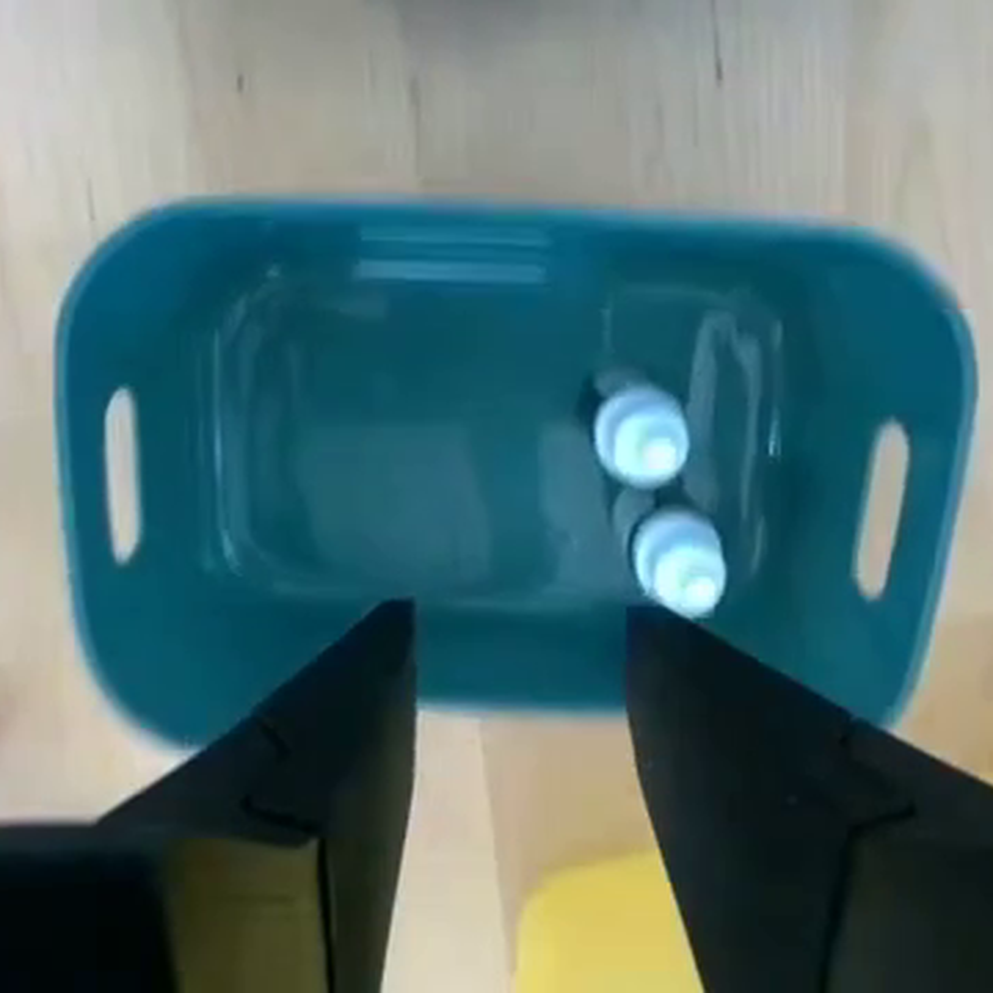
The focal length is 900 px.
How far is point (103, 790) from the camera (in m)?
0.246
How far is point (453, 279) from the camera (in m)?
0.201
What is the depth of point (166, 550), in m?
0.194
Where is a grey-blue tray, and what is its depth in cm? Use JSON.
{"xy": [260, 470], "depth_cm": 21.5}
